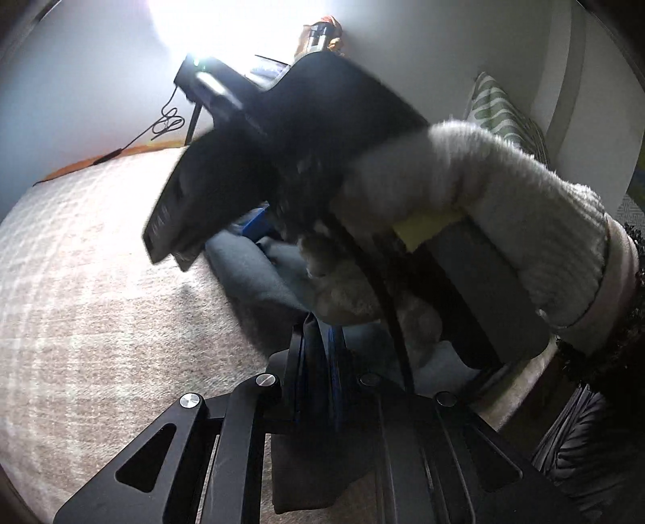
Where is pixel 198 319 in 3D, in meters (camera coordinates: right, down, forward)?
(-0.088, 0.038, 0.161)

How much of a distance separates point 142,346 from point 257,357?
84mm

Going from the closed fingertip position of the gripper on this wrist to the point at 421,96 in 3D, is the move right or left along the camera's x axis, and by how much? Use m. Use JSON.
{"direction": "right", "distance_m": 0.269}

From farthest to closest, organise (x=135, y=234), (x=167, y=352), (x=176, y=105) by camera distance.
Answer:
(x=176, y=105)
(x=135, y=234)
(x=167, y=352)

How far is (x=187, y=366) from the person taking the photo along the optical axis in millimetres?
133

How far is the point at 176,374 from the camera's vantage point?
12.7cm

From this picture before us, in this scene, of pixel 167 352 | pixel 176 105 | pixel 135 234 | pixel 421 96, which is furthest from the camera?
pixel 421 96

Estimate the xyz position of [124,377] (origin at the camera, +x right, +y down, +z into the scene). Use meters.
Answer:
(-0.126, 0.071, 0.111)

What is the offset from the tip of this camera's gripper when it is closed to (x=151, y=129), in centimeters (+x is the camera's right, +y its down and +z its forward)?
(-33.3, -30.7, 21.9)

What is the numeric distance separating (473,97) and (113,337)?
947mm

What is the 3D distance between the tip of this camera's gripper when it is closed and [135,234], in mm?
235

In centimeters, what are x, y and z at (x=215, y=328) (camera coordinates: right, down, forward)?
(-7.3, 4.3, 16.0)

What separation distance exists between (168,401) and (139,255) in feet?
0.494

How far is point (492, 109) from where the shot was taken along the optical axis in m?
0.489

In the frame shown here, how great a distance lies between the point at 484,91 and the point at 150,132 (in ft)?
2.937

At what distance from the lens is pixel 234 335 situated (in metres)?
0.160

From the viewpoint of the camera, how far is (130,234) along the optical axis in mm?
216

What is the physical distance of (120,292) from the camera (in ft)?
0.518

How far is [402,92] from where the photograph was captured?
479 mm

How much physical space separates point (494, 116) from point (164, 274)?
0.849 meters

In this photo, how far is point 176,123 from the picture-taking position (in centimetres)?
36.6

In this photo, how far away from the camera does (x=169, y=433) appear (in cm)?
4.9

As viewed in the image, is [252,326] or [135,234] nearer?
[252,326]

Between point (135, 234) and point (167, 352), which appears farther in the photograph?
point (135, 234)

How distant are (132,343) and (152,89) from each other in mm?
457

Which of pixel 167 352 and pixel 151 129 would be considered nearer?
pixel 167 352
